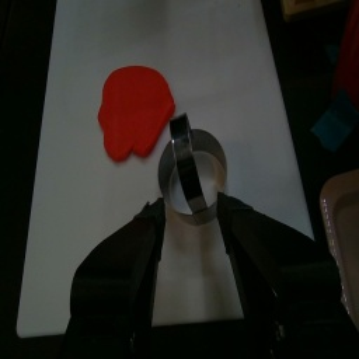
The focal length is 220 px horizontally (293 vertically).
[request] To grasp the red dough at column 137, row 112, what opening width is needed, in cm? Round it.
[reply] 8 cm
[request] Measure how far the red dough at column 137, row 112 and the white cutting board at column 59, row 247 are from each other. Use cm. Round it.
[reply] 13 cm
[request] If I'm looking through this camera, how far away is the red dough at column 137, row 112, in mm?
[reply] 229 mm
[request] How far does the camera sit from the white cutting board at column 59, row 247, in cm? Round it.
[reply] 22 cm
